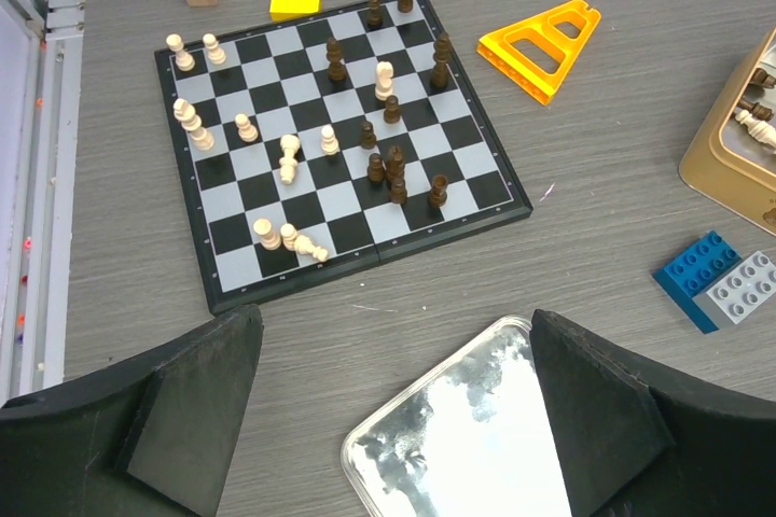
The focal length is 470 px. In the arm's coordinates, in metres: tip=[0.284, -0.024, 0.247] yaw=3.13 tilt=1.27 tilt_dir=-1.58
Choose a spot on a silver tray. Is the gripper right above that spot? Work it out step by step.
Silver tray: at (448, 455)
Spot straight below the gripper: (395, 396)
Error right in the picture ≈ 0.040 m
Error up in the picture ≈ -0.042 m
Picture right, in the arm's axes = (cos(yaw), sin(yaw)) = (cos(3.13), sin(3.13)) = (-1.000, 0.012)
Picture up, in the arm's axes = (-sin(yaw), cos(yaw)) = (-0.012, -1.000)
Move = error right * picture right + error up * picture up = 0.040 * (-1.000, 0.012) + (-0.042) * (-0.012, -1.000) = (-0.039, 0.042) m
Target = tip + move = (0.284, -0.024) + (-0.039, 0.042) = (0.245, 0.018) m
Length of the move = sqrt((-0.039)^2 + 0.042^2) = 0.057 m
Lined up (within 0.02 m)? 0.057 >= 0.02, so no
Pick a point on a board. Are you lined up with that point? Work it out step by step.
Board: at (271, 85)
Spot straight below the gripper: (395, 396)
Error right in the picture ≈ -0.120 m
Error up in the picture ≈ 0.285 m
Picture right, in the arm's axes = (cos(yaw), sin(yaw)) = (cos(3.13), sin(3.13)) = (-1.000, 0.012)
Picture up, in the arm's axes = (-sin(yaw), cos(yaw)) = (-0.012, -1.000)
Move = error right * picture right + error up * picture up = -0.120 * (-1.000, 0.012) + 0.285 * (-0.012, -1.000) = (0.117, -0.286) m
Target = tip + move = (0.284, -0.024) + (0.117, -0.286) = (0.401, -0.310) m
Length of the move = sqrt(0.117^2 + (-0.286)^2) = 0.309 m
Lined up (within 0.02 m)? 0.309 >= 0.02, so no
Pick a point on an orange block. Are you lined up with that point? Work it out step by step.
Orange block: at (538, 29)
Spot straight below the gripper: (395, 396)
Error right in the picture ≈ 0.148 m
Error up in the picture ≈ 0.370 m
Picture right, in the arm's axes = (cos(yaw), sin(yaw)) = (cos(3.13), sin(3.13)) = (-1.000, 0.012)
Picture up, in the arm's axes = (-sin(yaw), cos(yaw)) = (-0.012, -1.000)
Move = error right * picture right + error up * picture up = 0.148 * (-1.000, 0.012) + 0.370 * (-0.012, -1.000) = (-0.152, -0.368) m
Target = tip + move = (0.284, -0.024) + (-0.152, -0.368) = (0.132, -0.392) m
Length of the move = sqrt((-0.152)^2 + (-0.368)^2) = 0.398 m
Lined up (within 0.02 m)? 0.398 >= 0.02, so no
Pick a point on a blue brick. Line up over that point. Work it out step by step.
Blue brick: at (706, 261)
Spot straight below the gripper: (395, 396)
Error right in the picture ≈ 0.264 m
Error up in the picture ≈ 0.109 m
Picture right, in the arm's axes = (cos(yaw), sin(yaw)) = (cos(3.13), sin(3.13)) = (-1.000, 0.012)
Picture up, in the arm's axes = (-sin(yaw), cos(yaw)) = (-0.012, -1.000)
Move = error right * picture right + error up * picture up = 0.264 * (-1.000, 0.012) + 0.109 * (-0.012, -1.000) = (-0.265, -0.106) m
Target = tip + move = (0.284, -0.024) + (-0.265, -0.106) = (0.019, -0.130) m
Length of the move = sqrt((-0.265)^2 + (-0.106)^2) = 0.285 m
Already lined up (within 0.02 m)? 0.285 >= 0.02, so no
